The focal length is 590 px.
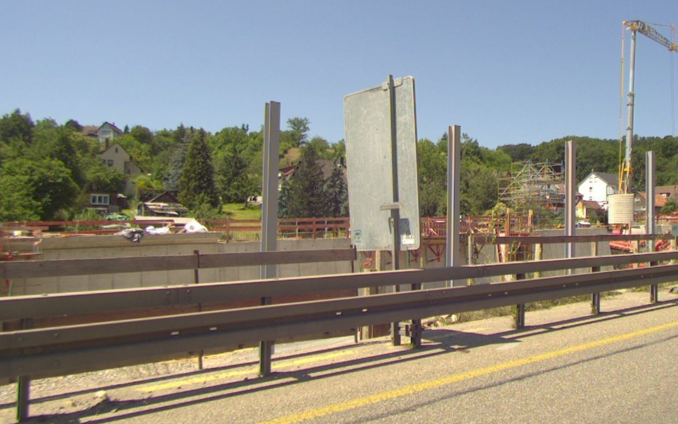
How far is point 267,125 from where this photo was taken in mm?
11528

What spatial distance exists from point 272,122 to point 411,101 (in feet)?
15.8

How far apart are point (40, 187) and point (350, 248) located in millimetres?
70791

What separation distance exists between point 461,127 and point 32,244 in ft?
72.3

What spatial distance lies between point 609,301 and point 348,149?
580 centimetres

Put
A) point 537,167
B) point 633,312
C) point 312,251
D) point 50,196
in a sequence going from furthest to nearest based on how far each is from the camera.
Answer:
point 50,196 → point 537,167 → point 633,312 → point 312,251

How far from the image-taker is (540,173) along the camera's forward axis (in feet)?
199

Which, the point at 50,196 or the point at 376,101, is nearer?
the point at 376,101

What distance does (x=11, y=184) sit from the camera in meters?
62.4

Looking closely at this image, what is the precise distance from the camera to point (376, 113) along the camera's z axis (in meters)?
7.52

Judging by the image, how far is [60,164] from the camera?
73027 mm

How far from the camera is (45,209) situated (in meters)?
69.7

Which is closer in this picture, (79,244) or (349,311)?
(79,244)

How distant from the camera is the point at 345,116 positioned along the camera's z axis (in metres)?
7.81

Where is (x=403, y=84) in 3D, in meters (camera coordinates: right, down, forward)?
(0.80, -1.49, 7.13)

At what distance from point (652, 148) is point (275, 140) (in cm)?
1501

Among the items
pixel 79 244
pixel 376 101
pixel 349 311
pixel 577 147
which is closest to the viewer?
pixel 376 101

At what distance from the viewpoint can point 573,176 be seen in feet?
55.9

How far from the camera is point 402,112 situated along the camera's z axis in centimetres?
717

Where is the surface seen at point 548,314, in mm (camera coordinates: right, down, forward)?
(3272, 1546, 8938)

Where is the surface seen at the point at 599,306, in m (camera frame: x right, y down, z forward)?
(4.25, 1.48, 9.25)

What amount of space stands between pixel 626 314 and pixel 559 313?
39.6 inches

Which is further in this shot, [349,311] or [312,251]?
[349,311]
